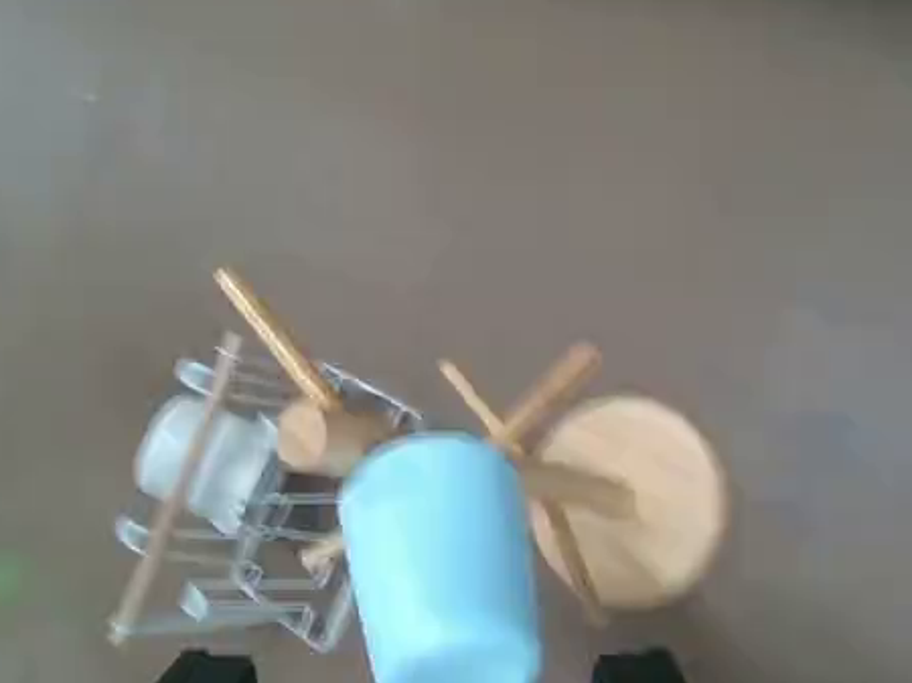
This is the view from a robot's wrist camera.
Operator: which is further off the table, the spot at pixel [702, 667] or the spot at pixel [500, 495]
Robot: spot at pixel [500, 495]
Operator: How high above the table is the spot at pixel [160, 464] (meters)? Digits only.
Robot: 0.16
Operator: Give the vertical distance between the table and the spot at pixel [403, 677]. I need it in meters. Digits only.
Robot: 0.34
